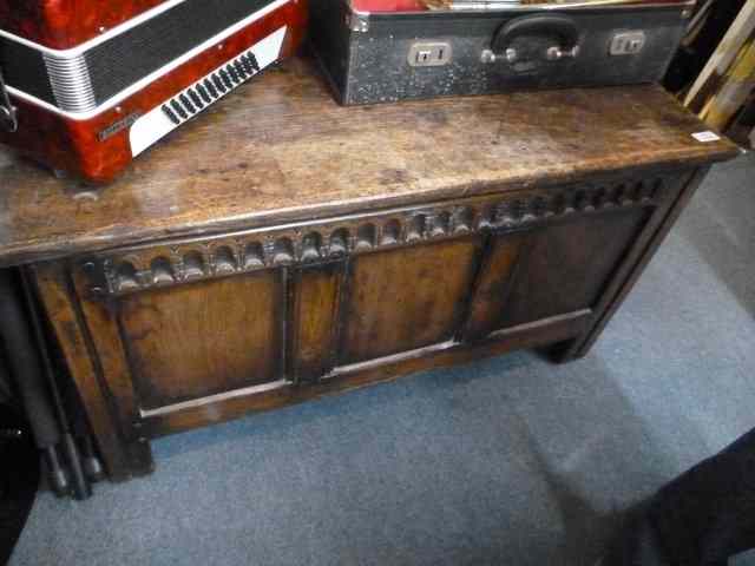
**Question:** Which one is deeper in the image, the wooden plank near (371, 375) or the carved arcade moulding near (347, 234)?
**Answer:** The wooden plank.

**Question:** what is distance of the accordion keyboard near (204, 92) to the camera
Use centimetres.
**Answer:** About 142.8 cm.

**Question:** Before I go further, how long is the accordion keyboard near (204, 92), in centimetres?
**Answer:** About 28.9 cm.

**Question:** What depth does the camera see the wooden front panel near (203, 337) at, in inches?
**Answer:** About 60.3 in.

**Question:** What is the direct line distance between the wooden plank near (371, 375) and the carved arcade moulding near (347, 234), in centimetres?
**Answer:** About 41.1 cm.

